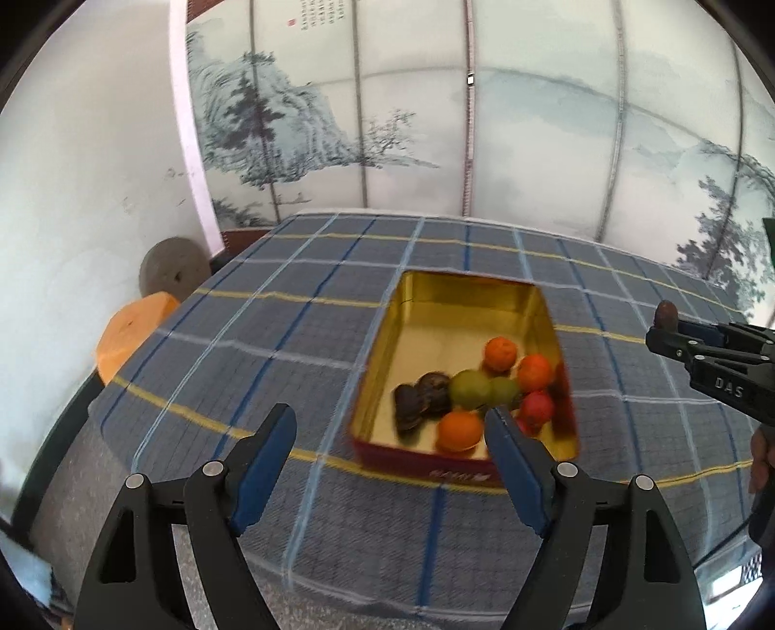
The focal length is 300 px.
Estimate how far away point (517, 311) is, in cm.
36.6
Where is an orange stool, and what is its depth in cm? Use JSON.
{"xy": [133, 324], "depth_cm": 63.9}
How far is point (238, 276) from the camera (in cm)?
47.7
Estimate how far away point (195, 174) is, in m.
1.290
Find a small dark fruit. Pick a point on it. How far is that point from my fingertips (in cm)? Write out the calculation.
Where the fingertips would meet: pixel (387, 404), depth: about 13.1 cm
Small dark fruit: pixel (410, 407), depth: about 23.2 cm
Forward = object depth - fingertip depth = 23.2 - 13.1 = 10.1 cm
Right of the fingertips: about 1.8 cm
Down from the fingertips: about 3.0 cm
Total distance = sqrt(forward^2 + right^2 + down^2) = sqrt(10.1^2 + 1.8^2 + 3.0^2) = 10.7 cm
